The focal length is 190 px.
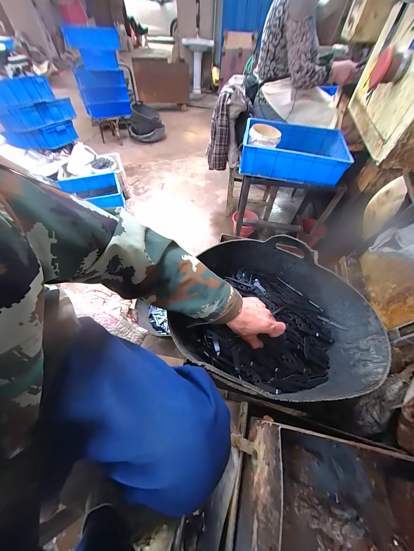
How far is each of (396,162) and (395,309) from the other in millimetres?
342

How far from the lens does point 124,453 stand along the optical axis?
19.2cm

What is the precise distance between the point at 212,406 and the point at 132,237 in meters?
0.25

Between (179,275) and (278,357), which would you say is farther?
(278,357)

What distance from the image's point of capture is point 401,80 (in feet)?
0.84

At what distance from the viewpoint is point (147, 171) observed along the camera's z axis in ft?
8.22

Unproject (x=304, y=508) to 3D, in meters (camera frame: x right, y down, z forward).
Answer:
(0.159, 0.381, 0.312)

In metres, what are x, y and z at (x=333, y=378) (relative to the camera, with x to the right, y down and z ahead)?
(0.268, 0.219, 0.406)

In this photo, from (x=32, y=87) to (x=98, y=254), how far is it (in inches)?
105.07

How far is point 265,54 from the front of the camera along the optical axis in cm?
97.7

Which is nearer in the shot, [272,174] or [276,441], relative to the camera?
[276,441]

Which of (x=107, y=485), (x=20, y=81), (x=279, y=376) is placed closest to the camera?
(x=279, y=376)

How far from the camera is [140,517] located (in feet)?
1.41

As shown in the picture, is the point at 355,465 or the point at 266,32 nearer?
the point at 355,465

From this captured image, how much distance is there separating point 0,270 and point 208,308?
0.27 meters

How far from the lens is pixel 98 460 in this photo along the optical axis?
0.20 meters

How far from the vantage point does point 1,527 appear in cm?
20.5

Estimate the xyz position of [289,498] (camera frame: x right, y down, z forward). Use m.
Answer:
(0.138, 0.375, 0.321)

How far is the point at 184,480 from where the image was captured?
185mm

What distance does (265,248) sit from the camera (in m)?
0.53

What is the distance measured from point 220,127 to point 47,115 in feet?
6.10

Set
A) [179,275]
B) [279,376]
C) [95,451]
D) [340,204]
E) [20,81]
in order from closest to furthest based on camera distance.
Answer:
[95,451] → [179,275] → [279,376] → [340,204] → [20,81]

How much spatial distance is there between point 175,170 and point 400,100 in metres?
2.65
